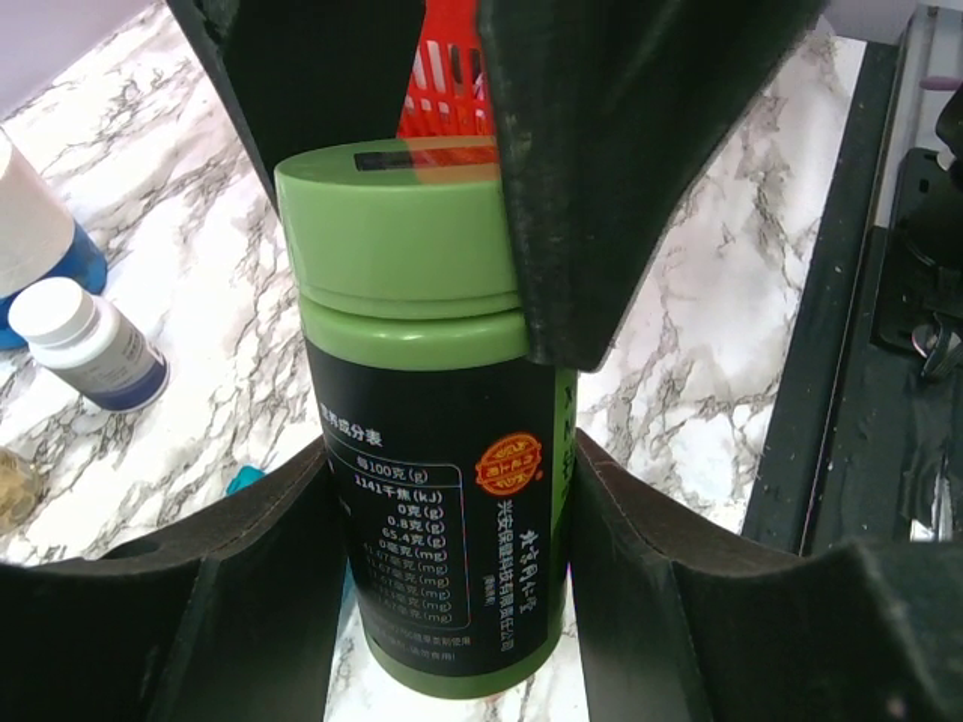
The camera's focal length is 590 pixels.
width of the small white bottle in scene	5.0 centimeters
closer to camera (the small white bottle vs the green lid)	the green lid
